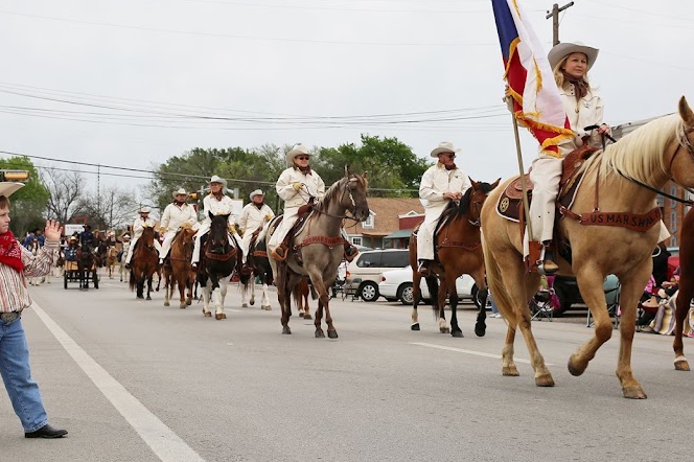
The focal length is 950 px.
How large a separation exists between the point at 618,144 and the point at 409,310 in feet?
57.0

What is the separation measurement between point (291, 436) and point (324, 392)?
1.97 m

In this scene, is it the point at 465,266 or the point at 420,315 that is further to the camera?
the point at 420,315

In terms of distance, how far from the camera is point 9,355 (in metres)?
6.41

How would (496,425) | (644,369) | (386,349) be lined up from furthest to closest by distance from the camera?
(386,349)
(644,369)
(496,425)

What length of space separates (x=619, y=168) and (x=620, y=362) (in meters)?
1.60

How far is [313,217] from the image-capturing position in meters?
15.1

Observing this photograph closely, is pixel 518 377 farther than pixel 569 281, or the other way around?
pixel 569 281

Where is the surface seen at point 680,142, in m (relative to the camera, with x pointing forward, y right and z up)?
(7.39, 2.60, 0.69)

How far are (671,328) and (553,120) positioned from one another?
9.10m

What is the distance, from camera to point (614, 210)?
7676 millimetres

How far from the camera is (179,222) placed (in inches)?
948

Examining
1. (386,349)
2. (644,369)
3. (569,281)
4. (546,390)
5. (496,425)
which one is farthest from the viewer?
(569,281)

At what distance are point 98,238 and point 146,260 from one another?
1603 cm

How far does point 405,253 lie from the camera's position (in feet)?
115

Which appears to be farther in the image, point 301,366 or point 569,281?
point 569,281

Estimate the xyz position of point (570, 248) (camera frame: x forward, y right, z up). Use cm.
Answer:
(829, 195, -15)

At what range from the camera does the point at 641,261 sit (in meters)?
7.80

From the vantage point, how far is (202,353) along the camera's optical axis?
1191cm

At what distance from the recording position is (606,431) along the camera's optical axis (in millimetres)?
6385

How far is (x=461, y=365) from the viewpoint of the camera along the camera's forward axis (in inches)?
410

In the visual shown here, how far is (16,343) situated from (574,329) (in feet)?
42.0

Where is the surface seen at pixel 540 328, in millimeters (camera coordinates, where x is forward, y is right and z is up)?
(17485, 3572, -1801)
